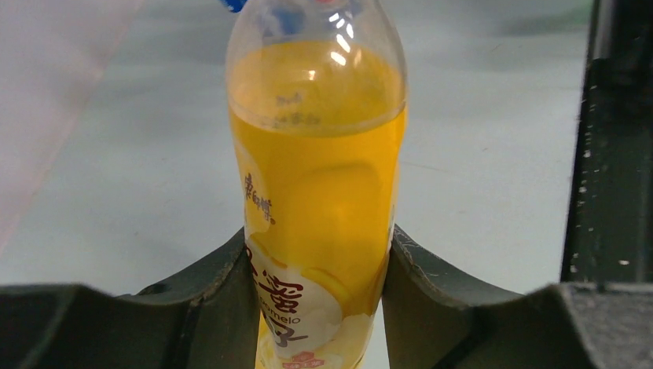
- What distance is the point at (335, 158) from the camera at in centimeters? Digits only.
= 7.4
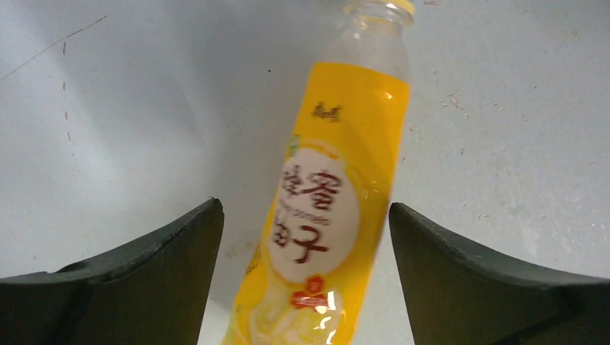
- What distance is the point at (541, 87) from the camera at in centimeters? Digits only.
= 17.8
